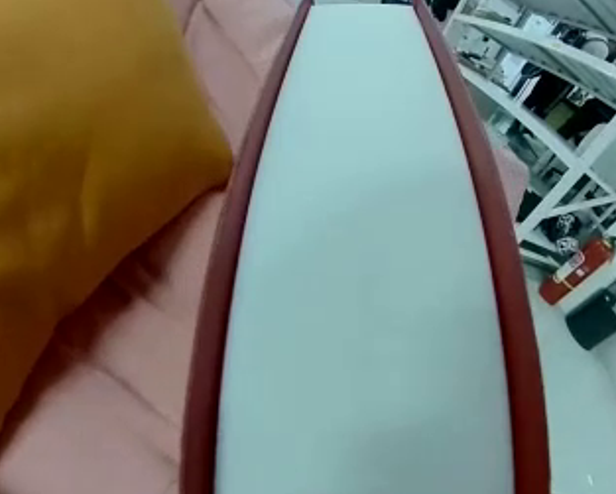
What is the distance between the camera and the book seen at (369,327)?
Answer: 6.1 centimetres
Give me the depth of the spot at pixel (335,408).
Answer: 5.5 centimetres
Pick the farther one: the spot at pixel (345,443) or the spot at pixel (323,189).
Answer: The spot at pixel (323,189)
